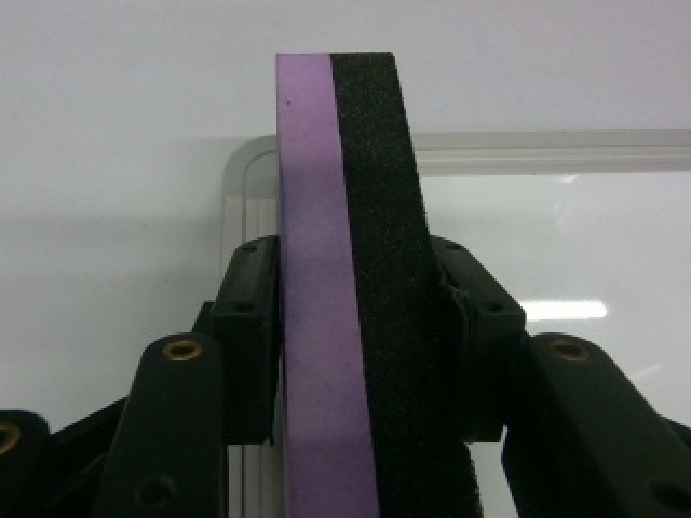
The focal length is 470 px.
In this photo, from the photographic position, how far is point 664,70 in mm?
207

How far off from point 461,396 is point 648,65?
204mm

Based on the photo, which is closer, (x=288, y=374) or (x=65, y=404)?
(x=288, y=374)

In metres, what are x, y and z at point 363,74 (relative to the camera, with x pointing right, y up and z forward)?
(0.003, 0.035, 0.090)

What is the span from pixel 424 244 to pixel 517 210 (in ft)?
0.302

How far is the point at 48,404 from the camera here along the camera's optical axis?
121 millimetres

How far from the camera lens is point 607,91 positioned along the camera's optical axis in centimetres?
19.8

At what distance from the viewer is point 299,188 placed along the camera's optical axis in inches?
3.03

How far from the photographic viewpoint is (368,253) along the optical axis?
73mm

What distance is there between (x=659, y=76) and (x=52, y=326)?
0.812 feet

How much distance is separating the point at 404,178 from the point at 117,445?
5.8 cm

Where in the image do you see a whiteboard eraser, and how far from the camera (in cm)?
[353, 279], 7.0 cm

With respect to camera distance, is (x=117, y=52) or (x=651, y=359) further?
(x=117, y=52)

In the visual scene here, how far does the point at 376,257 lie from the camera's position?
0.073 m

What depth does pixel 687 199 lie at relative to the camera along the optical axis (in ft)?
0.540

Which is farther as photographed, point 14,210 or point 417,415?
point 14,210

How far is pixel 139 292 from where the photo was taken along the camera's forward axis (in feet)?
0.455

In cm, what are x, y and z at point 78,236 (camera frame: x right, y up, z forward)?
(-8.7, 0.7, 14.5)
